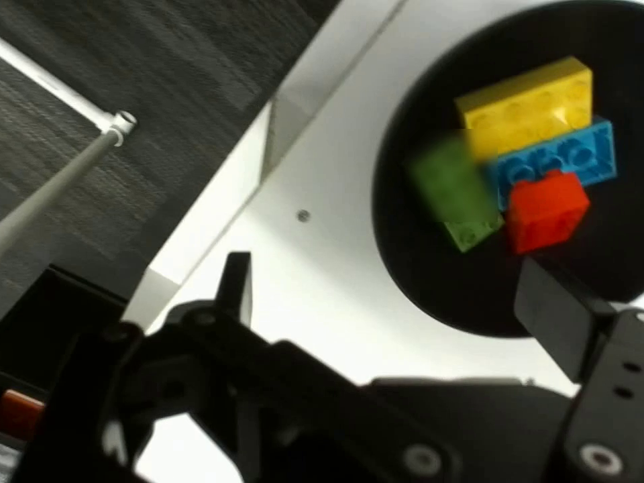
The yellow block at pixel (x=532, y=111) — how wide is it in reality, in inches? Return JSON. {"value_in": 1.4}
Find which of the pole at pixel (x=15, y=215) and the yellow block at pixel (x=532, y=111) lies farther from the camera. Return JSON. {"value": "pole"}
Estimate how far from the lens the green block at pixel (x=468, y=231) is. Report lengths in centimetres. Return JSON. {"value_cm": 28.7}
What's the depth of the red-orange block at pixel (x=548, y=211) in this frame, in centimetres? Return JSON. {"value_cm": 25.6}
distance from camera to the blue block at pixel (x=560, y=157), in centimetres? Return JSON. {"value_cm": 26.2}
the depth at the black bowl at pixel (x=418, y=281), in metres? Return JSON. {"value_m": 0.274}
